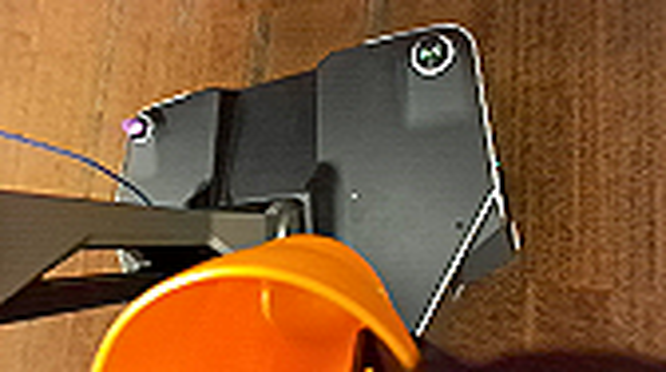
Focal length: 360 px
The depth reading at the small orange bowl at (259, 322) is 18.1 centimetres.
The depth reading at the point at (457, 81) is 46.2 centimetres.
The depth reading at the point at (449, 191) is 43.7 centimetres.
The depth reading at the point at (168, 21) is 107.9 centimetres.
